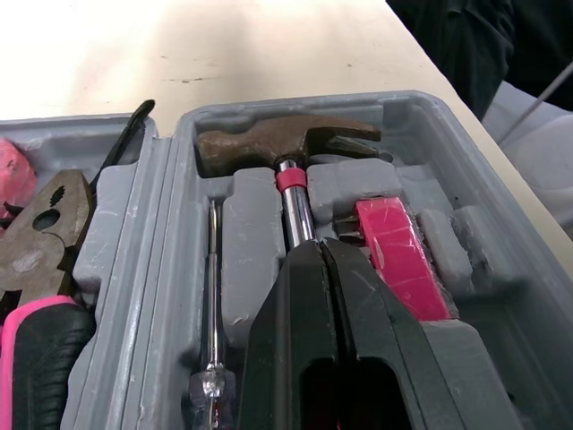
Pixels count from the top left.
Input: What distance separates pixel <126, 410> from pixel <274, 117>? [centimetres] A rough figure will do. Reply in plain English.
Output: The distance of pixel <126, 410> from pixel <274, 117> is about 12 cm.
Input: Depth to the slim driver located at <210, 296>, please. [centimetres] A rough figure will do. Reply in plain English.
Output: The range from the camera to the slim driver located at <210, 296> is 10 cm.
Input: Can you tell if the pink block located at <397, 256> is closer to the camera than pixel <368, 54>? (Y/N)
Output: Y.
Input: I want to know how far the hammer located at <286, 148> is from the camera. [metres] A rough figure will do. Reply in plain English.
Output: The distance from the camera to the hammer located at <286, 148> is 0.14 m.
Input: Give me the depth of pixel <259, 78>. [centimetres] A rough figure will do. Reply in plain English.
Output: Pixel <259, 78> sits 20 cm from the camera.
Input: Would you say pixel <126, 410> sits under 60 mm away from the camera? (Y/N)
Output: N.
